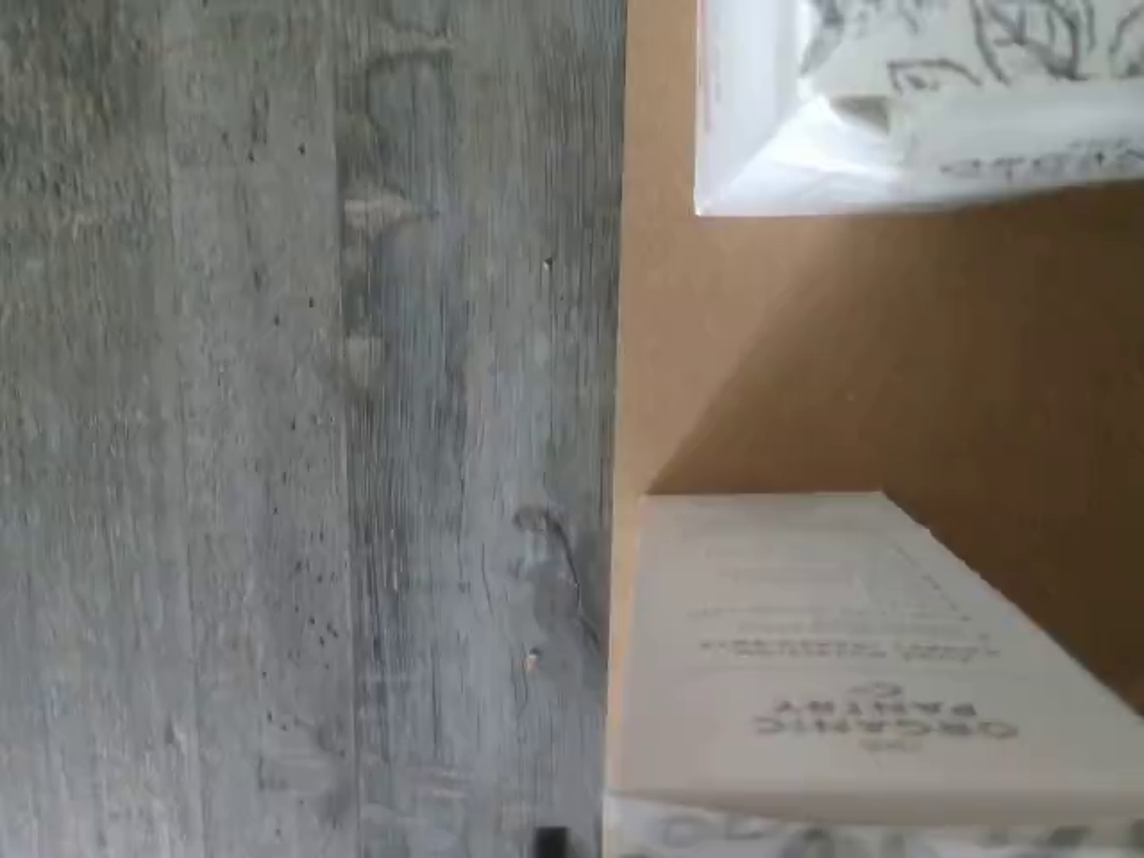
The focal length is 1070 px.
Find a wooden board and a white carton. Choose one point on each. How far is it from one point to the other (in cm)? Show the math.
Wooden board: pixel (805, 358), depth: about 28.9 cm
White carton: pixel (858, 662), depth: about 15.2 cm
Offset in the image plane: about 5.8 cm
Depth offset = 28.9 - 15.2 = 13.7 cm
Distance = sqrt(offset in the image plane^2 + depth offset^2) = sqrt(5.8^2 + 13.7^2) = 14.9 cm
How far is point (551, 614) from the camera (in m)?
0.375
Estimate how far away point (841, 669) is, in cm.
15.0
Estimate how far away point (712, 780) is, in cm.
11.6
